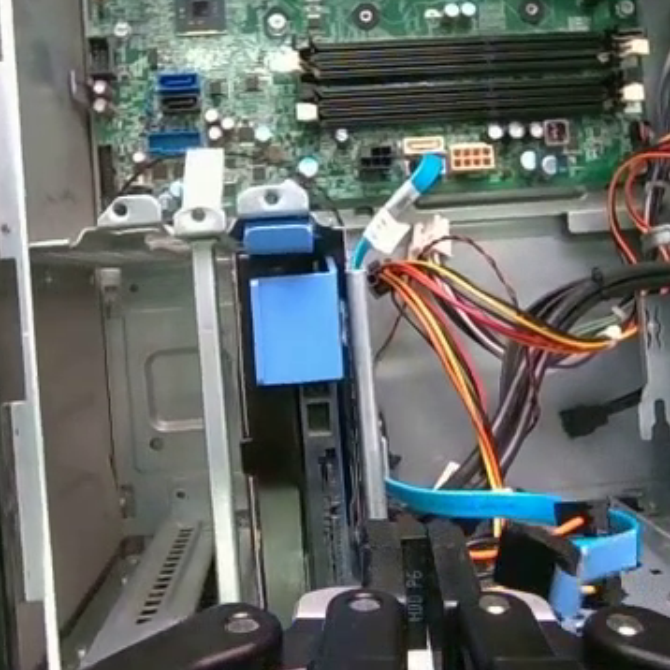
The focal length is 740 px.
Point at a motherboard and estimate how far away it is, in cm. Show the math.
Location: (305, 8)
Edges: (88, 7), (637, 7)
Span in pixels = 637 − 88 = 549 px
True span ≈ 24.3 cm
Depth = focal length × true span / span in pixels = 740 × 24.3 / 549 = 32.8 cm
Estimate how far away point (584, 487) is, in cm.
34.4
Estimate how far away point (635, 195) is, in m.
0.332
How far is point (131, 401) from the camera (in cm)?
32.7
